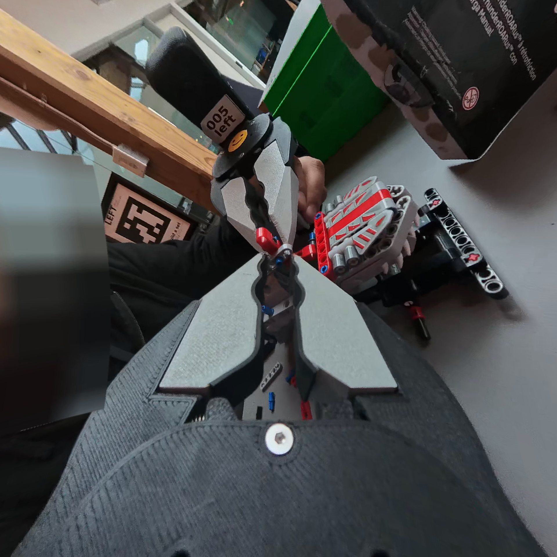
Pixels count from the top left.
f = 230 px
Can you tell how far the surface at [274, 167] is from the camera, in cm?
About 17 cm.
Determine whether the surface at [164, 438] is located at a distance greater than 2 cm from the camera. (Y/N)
Y.
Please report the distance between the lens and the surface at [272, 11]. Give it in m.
About 4.85 m.
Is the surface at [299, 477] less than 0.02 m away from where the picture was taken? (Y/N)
N.
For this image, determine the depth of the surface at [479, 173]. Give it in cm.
About 15 cm.
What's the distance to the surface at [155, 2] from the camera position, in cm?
About 359 cm.
